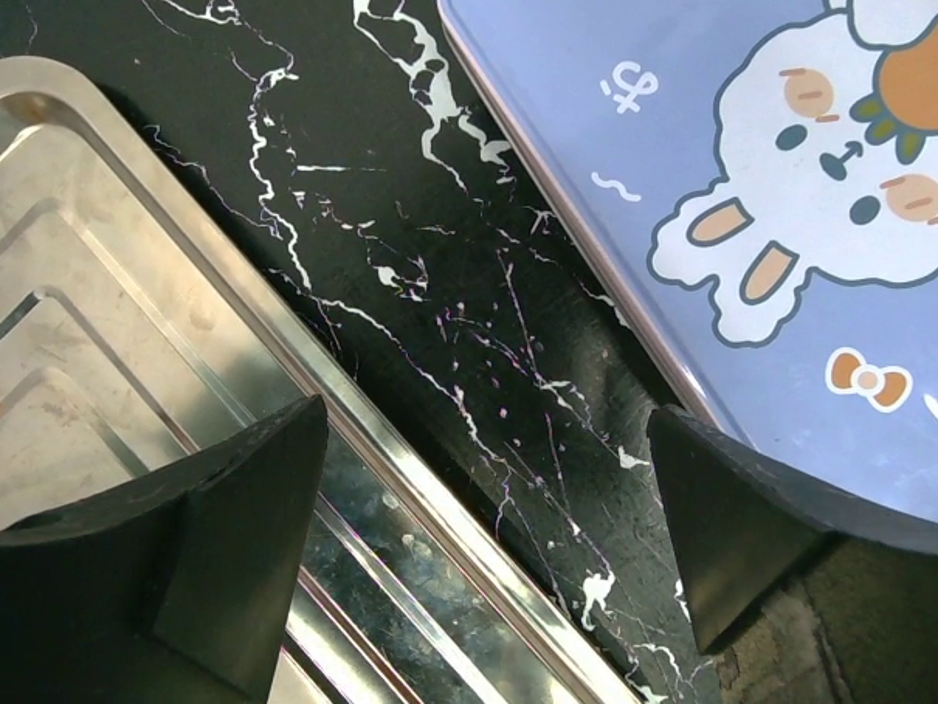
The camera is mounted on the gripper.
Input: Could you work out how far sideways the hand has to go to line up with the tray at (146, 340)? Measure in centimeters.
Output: Just about 12.7 centimeters left.
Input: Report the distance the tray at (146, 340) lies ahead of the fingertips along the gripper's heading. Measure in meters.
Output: Approximately 0.059 meters.
